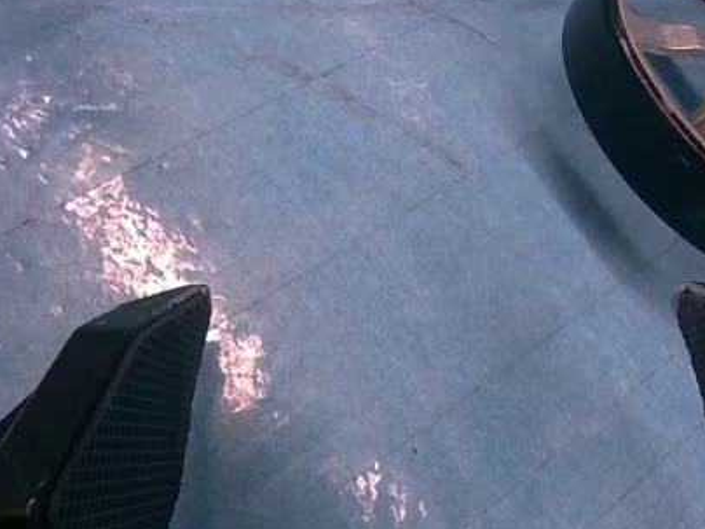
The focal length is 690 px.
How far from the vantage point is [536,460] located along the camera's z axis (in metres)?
0.133

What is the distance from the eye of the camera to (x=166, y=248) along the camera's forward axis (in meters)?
0.132

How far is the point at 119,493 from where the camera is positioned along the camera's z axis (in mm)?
72

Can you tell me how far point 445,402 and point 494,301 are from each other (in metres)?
0.024

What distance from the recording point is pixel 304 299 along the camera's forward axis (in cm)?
13.4

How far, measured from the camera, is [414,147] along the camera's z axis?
0.489 feet

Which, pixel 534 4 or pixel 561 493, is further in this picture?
pixel 534 4

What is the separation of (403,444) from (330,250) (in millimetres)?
40

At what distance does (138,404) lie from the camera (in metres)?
0.077

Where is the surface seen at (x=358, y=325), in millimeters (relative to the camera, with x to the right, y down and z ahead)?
(1, 12, 135)

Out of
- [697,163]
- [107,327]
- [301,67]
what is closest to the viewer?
[107,327]

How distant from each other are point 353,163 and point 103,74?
0.179 ft

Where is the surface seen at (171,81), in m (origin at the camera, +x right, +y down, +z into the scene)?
(-0.038, -0.038, 0.143)

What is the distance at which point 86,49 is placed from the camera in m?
0.141

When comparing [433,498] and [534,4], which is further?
[534,4]

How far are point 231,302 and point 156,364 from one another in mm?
48

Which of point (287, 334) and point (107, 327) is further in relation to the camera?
point (287, 334)

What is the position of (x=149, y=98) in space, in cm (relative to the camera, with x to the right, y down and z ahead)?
(-4.2, -3.4, 14.1)

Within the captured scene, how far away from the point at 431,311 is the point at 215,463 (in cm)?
5.0

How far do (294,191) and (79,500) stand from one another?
86 millimetres

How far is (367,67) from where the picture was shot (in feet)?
0.501

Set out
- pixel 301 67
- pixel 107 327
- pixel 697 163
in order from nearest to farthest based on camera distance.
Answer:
1. pixel 107 327
2. pixel 697 163
3. pixel 301 67

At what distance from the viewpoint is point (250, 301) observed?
0.433ft
